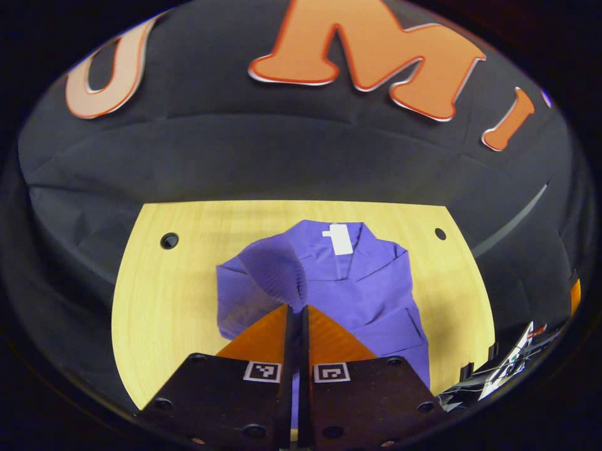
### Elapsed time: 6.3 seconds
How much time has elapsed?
6.3 seconds

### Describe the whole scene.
A fisheye view looks past a black gripper with orange fingertips and two black-and-white square markers. In front of it, a purple garment with a white tag lies on a pale wooden surface that has round dark holes near its far corners. Behind the surface hangs a dark, wrinkled cloth with large orange letters along the top.

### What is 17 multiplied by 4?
17 multiplied by 4 is 68.

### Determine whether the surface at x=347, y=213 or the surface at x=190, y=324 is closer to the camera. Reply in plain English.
For the surface at x=347, y=213 versus the surface at x=190, y=324, closer to the camera is the surface at x=190, y=324.

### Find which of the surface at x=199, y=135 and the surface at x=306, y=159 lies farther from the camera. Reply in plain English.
Of the surface at x=199, y=135 and the surface at x=306, y=159, the more distant from the viewpoint is the surface at x=306, y=159.

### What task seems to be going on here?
The gripper seems to be handling or folding a piece of clothing.

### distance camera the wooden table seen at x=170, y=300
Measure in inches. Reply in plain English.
Looking through the camera, the wooden table seen at x=170, y=300 is about 14.6 in away.

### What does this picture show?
A gripper with orange fingertips is holding part of a purple garment on a light wooden tabletop, with a dark cloth behind it.

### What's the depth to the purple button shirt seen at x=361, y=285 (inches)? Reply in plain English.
The camera is separated from the purple button shirt seen at x=361, y=285 by 18.0 in.

